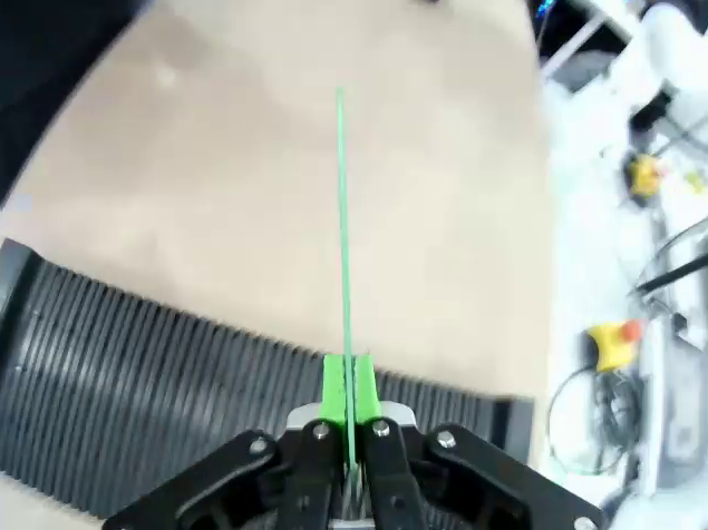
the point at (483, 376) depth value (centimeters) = 38.1
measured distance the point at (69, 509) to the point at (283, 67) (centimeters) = 48.3
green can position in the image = not visible
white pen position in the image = no white pen visible
